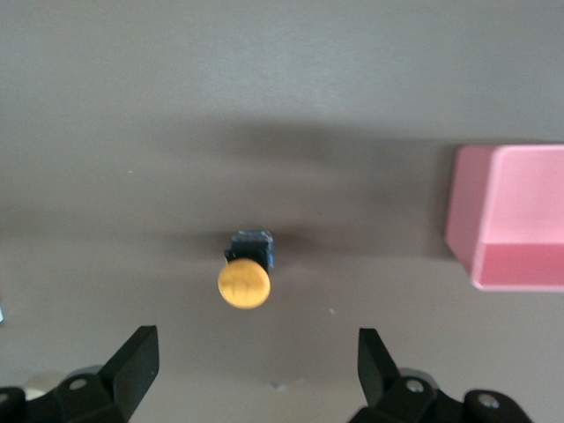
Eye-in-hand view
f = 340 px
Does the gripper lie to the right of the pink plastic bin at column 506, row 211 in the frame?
no
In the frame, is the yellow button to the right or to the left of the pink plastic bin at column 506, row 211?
left
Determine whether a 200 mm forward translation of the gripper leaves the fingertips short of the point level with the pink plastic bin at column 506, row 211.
no
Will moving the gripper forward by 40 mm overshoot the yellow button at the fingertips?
no
